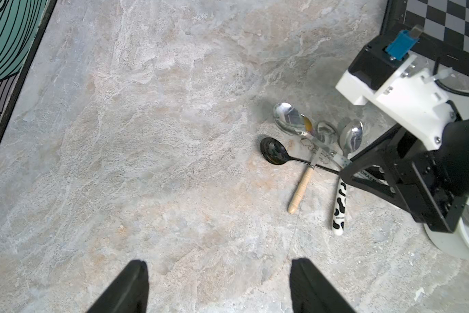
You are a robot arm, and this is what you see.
So in this frame, is the gripper off to the right or the left of the cow-patterned handle near (341, 195)? Return JSON.
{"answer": "left"}
With respect to the black spoon near (272, 149), what is the relative position of the cow-patterned handle near (341, 195) along the camera's left/right, up/down and forward/back axes? [inches] No need to be exact. Positive means right and up and forward. Return JSON.
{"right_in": 4, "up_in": -2, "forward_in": -1}
